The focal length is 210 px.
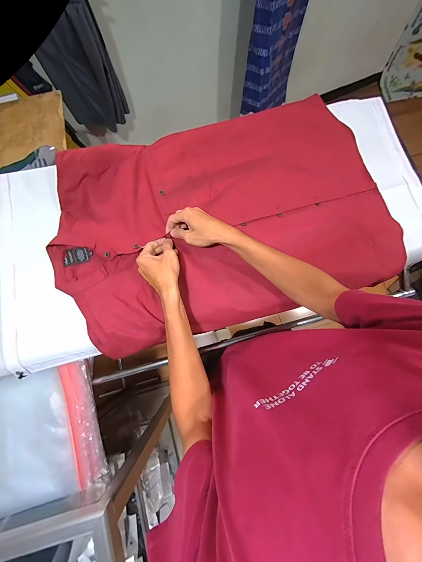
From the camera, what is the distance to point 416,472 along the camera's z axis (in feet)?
0.419

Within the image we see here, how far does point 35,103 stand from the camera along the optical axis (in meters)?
0.669

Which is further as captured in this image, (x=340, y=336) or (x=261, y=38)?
(x=261, y=38)

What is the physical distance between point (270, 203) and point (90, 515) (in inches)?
28.68

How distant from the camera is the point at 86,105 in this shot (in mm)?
1024

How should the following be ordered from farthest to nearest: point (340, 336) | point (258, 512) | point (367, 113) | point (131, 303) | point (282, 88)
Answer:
point (282, 88) > point (367, 113) > point (131, 303) > point (340, 336) > point (258, 512)

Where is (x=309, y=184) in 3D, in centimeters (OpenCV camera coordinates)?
(23.4, -23.1, 50.3)

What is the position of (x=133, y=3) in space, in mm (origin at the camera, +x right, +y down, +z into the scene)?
(-356, -1283, 975)

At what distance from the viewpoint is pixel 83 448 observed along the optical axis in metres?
0.484

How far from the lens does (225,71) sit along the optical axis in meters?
1.283

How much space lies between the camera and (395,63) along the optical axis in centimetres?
160.1

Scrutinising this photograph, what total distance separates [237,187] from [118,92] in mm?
985

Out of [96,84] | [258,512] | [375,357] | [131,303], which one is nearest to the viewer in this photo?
[258,512]

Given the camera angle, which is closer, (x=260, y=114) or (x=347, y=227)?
(x=347, y=227)

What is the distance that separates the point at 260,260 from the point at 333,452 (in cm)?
30.3

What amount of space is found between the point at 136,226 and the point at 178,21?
4.373ft

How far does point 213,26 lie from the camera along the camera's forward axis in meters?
1.112

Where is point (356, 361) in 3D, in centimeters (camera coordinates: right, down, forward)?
(15.9, 8.8, 23.1)

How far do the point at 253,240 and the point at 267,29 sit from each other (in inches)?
50.38

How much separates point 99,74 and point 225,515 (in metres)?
1.362

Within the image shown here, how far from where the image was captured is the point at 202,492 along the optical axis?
21.6cm

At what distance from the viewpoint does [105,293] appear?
0.458 meters

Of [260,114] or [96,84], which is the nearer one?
[260,114]
